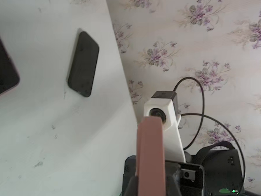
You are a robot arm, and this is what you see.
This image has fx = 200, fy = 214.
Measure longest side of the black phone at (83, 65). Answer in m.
The true length of the black phone at (83, 65), not its pixel size, is 0.152 metres.
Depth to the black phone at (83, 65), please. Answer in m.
The distance from the camera to the black phone at (83, 65) is 0.490 metres.
